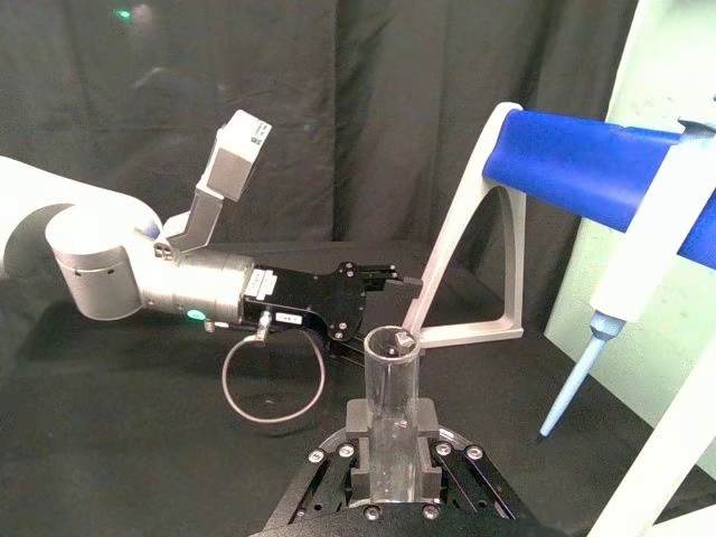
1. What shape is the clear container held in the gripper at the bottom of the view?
A tall, open-topped cylinder
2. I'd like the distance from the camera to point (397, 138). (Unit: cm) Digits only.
77.9
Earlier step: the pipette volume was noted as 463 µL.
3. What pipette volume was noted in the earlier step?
The pipette volume noted earlier was 463 µL.
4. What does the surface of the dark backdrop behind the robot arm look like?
It is plain fabric with soft vertical folds and creases.
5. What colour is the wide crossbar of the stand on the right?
Bright blue
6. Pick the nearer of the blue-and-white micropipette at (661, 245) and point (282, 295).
blue-and-white micropipette at (661, 245)
